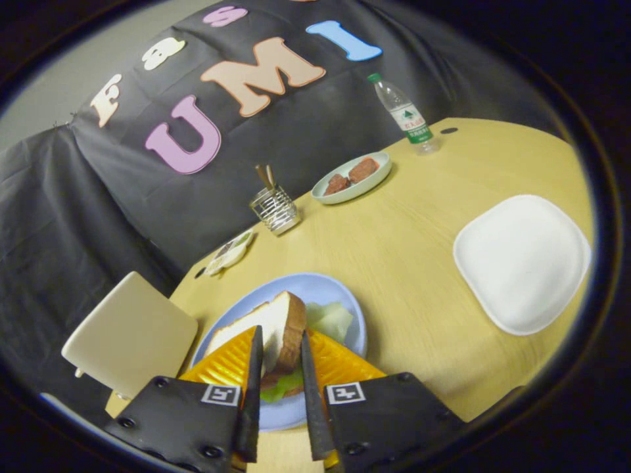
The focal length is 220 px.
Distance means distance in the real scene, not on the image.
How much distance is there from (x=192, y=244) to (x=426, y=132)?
999mm

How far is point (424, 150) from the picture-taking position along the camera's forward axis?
0.404m

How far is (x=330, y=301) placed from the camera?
8.52 inches

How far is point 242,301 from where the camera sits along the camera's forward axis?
277 mm

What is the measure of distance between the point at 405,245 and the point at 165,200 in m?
0.953

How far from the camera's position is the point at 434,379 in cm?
9.8

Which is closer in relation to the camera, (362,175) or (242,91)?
(362,175)

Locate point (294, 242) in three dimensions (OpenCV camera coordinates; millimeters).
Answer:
(-43, 13, 436)

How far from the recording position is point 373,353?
150mm

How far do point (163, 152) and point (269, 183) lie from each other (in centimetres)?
64.5

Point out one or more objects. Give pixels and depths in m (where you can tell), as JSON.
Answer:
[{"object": "darker green leaf", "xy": [279, 389]}, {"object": "water bottle", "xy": [403, 115]}, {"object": "small dish", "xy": [229, 253], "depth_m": 0.575}, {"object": "wire utensil holder", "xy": [275, 209]}, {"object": "white square tray", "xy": [522, 263]}, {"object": "beige chair", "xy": [131, 335], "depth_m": 0.186}]

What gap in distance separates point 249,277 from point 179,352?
21.7 centimetres

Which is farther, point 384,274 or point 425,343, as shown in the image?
point 384,274

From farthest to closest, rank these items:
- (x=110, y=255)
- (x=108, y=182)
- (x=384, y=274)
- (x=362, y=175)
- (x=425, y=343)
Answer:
(x=108, y=182)
(x=110, y=255)
(x=362, y=175)
(x=384, y=274)
(x=425, y=343)

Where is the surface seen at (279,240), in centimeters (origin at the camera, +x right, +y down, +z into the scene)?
(-8.2, 1.1, 48.9)

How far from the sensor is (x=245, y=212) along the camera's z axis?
2.770ft

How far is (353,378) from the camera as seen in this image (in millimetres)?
81

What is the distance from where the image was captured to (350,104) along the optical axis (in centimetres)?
64.5
